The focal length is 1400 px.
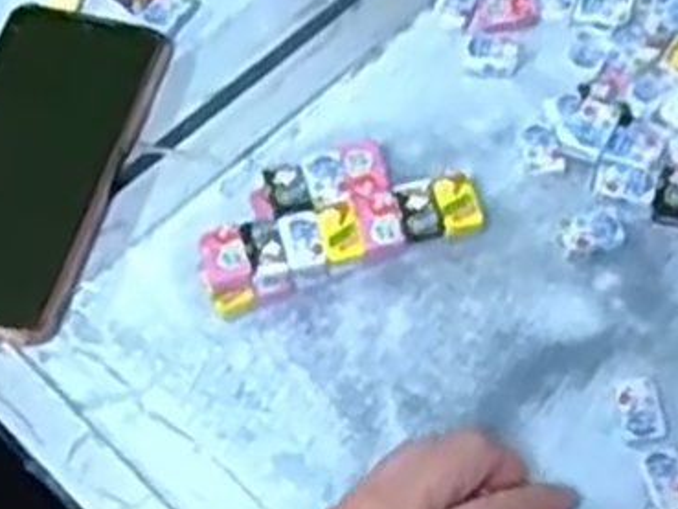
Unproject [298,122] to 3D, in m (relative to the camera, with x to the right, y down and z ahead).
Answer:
(-0.018, -0.060, 0.640)

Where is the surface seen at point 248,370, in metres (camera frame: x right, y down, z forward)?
(-0.038, 0.048, 0.582)

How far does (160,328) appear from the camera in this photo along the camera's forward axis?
0.593 meters

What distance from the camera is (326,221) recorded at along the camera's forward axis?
59.1cm

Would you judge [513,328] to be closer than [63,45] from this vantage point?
Yes

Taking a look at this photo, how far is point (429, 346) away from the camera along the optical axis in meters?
0.584

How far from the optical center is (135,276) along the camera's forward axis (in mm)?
604

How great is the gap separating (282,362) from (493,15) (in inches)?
7.78

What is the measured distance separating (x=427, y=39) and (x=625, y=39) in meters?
0.090

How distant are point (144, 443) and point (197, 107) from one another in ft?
0.544

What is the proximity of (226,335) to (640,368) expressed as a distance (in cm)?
17.2

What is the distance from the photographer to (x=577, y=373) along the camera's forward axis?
57.6cm

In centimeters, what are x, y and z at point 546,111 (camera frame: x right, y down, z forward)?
(9.2, -6.3, 63.1)

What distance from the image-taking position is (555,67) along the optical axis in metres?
0.642

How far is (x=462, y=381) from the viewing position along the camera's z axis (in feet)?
1.887

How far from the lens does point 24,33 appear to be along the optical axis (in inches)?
25.83

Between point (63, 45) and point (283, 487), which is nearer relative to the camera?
point (283, 487)

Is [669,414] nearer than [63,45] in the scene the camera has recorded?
Yes

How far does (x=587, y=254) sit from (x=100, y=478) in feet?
0.738

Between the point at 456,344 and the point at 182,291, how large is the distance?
0.119m

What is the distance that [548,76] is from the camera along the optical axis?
63.9 centimetres
